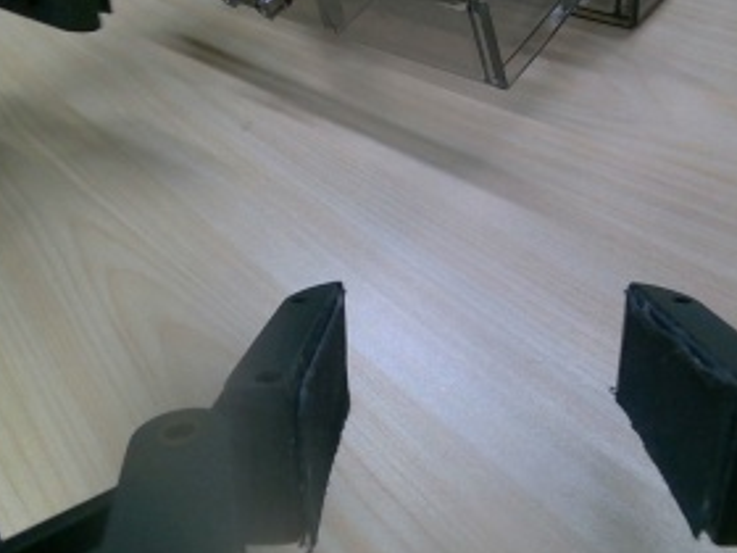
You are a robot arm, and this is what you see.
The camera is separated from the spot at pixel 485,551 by 5.2 in.
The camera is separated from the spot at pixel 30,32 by 15.2 in.
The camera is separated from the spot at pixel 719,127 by 6.9 in.
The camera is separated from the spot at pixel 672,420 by 3.1 in.
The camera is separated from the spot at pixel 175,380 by 7.5 in.
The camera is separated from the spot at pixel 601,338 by 5.9 in.
